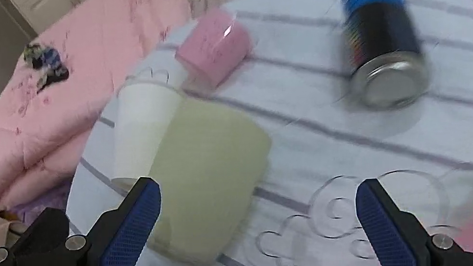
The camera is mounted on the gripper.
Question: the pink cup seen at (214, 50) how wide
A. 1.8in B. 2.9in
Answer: B.

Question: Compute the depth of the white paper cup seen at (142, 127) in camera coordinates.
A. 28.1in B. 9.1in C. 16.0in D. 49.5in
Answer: B.

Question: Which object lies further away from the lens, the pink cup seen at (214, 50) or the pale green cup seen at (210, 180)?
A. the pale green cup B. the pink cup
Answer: B.

